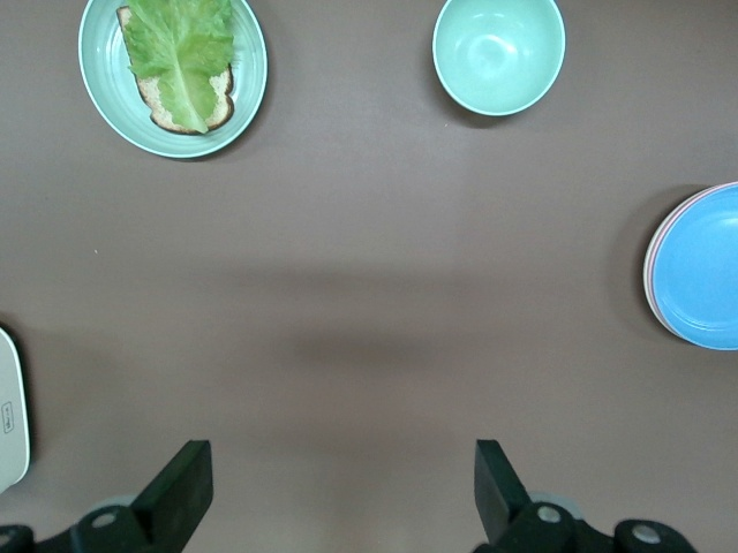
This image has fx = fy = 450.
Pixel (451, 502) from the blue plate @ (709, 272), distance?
17.3 inches

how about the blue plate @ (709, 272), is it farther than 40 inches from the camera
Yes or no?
No

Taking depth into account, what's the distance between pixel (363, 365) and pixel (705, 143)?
18.9 inches

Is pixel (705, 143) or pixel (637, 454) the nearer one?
Pixel (705, 143)

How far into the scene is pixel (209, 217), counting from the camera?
20.8 inches

